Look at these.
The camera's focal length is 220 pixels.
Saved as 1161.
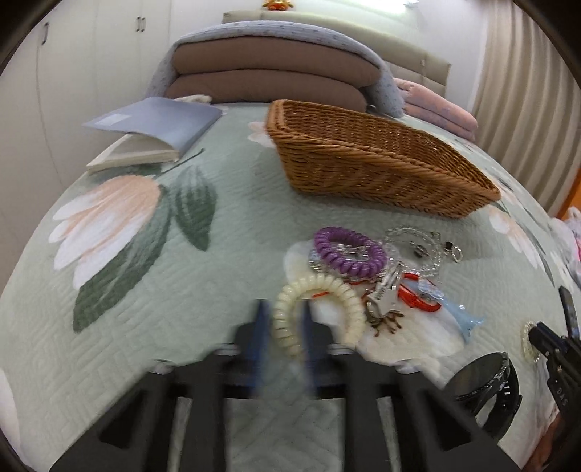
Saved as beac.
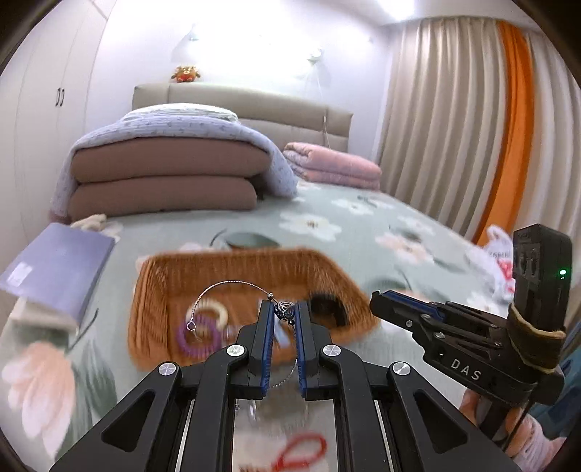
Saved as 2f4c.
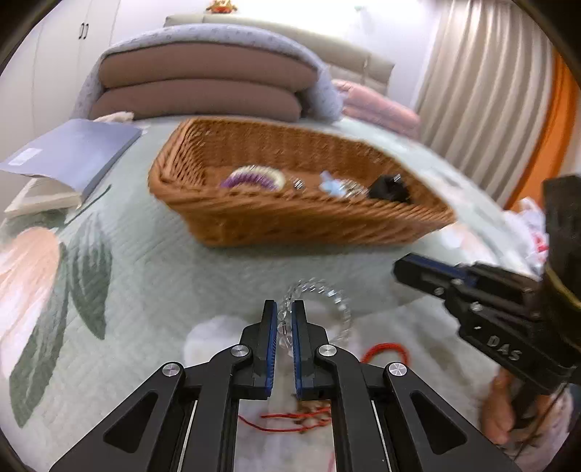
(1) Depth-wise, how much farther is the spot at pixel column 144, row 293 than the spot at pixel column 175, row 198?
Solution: Roughly 24 mm.
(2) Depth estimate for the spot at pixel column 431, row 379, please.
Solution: Roughly 121 mm.
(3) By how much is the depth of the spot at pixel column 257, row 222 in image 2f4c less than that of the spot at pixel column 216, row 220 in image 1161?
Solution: 37 mm.
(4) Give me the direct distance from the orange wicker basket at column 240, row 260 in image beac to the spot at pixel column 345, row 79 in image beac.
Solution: Roughly 2239 mm.
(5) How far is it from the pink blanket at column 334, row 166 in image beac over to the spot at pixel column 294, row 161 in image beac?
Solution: Roughly 289 mm.
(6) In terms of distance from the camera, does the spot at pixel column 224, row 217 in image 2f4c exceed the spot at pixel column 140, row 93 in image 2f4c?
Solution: No.
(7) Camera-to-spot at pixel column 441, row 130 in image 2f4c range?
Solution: Roughly 1438 mm.
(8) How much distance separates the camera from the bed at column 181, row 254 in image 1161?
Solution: Roughly 150 mm.
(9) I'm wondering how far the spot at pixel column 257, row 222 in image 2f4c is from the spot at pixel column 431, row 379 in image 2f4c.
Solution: Roughly 172 mm.
